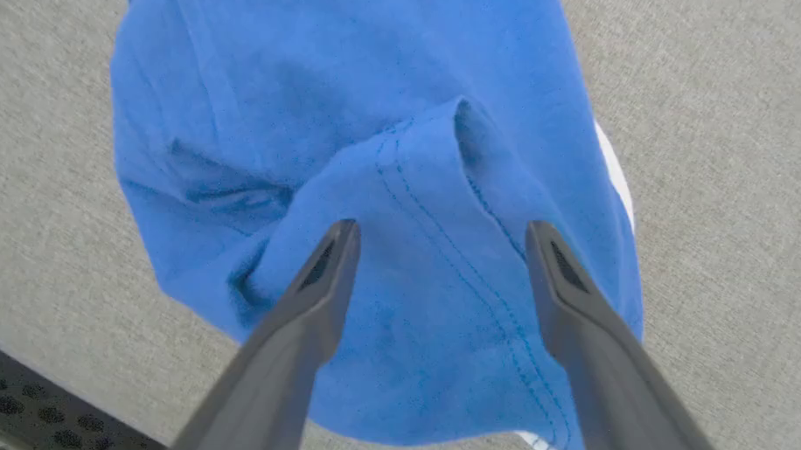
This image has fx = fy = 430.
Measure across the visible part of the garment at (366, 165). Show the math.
True span ≈ 15.1 cm
Edge pixels: (116, 165), (604, 165)
Span in pixels = 604 - 116 = 488 px
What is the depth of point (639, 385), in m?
0.064
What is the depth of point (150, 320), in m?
0.176
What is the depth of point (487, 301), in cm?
11.7
